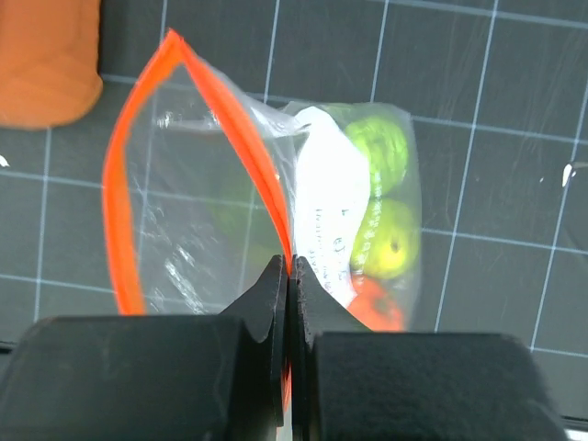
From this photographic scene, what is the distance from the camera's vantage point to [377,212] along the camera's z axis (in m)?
0.354

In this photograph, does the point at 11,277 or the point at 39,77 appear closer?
the point at 39,77

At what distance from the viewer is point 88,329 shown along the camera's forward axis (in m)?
0.034

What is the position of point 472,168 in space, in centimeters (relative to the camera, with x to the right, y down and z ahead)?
(17.8, -5.2, 35.9)

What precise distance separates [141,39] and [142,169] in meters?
0.127

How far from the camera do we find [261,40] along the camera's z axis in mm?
349

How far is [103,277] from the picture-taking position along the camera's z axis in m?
0.373

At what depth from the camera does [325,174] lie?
346 millimetres

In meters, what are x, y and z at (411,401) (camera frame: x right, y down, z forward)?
(0.010, 0.015, 0.030)

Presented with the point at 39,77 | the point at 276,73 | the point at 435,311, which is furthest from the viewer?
the point at 435,311

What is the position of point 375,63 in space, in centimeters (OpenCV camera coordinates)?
(7.8, -15.3, 35.0)

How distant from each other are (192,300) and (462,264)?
0.923ft

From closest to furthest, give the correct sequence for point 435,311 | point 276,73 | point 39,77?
1. point 39,77
2. point 276,73
3. point 435,311

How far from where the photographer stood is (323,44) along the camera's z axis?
349mm

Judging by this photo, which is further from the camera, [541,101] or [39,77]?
[541,101]

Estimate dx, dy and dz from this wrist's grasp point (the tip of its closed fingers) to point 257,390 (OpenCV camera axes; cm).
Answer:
(-0.3, 1.0, -9.2)

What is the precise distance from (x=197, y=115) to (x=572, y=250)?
0.404 meters

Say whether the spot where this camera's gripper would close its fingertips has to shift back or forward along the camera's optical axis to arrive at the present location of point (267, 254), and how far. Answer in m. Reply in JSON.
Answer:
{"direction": "forward", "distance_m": 0.211}

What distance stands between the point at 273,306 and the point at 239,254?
278 millimetres

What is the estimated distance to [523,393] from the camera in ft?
0.102

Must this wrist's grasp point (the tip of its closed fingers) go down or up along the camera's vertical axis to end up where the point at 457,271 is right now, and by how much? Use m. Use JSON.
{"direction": "down", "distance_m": 0.035}

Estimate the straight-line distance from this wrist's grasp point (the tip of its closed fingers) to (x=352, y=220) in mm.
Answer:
209

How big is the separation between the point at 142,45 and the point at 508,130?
1.218ft

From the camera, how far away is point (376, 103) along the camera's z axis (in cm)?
35.3

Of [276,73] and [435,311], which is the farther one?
[435,311]

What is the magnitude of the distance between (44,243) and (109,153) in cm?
11.8

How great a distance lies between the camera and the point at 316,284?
0.110 m
